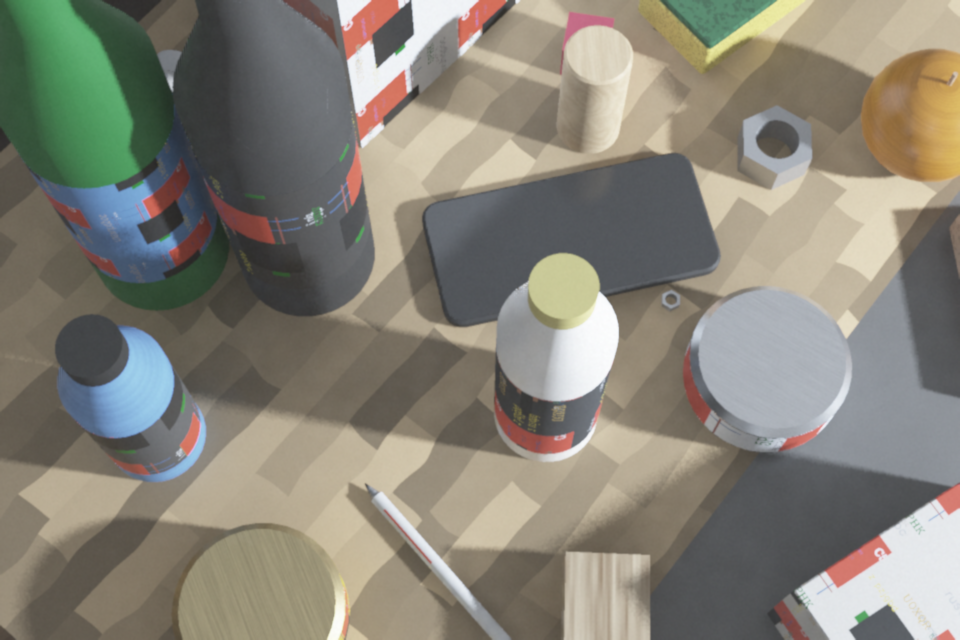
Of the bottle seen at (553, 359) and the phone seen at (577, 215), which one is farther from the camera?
the phone

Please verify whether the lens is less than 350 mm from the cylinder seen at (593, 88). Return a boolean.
false

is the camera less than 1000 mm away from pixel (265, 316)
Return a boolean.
true

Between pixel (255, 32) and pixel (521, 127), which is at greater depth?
pixel (521, 127)

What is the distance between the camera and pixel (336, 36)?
about 699 mm

